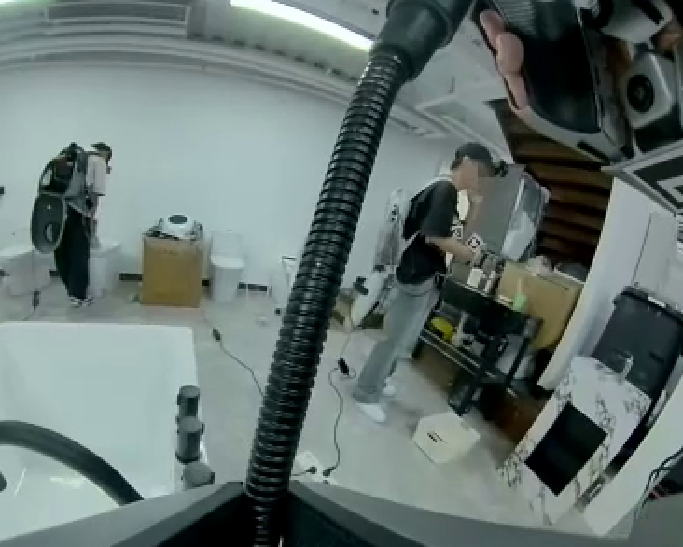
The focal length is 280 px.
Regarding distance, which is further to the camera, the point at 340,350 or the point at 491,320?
the point at 340,350

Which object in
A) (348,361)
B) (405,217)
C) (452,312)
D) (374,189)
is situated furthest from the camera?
(374,189)

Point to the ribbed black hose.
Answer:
[316, 271]

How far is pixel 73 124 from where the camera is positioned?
7.162 ft

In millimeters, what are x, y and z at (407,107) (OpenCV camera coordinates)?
(919, -2157, 3679)

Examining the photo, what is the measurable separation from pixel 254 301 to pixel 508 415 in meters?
2.799

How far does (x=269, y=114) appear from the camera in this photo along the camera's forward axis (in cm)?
330.5

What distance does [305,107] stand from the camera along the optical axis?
3.499 metres

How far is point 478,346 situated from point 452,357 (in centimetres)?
46.1

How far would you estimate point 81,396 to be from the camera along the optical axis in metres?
0.624

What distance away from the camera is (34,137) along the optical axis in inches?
76.82

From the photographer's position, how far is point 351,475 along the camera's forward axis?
117.8 centimetres

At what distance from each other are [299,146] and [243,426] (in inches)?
132.07

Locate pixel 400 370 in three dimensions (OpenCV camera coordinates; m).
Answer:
(0.567, 0.865, 2.539)

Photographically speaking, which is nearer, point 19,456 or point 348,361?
point 19,456

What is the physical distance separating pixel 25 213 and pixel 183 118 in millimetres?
2189

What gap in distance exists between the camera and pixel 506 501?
1.265 m

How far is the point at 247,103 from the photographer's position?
3.146m
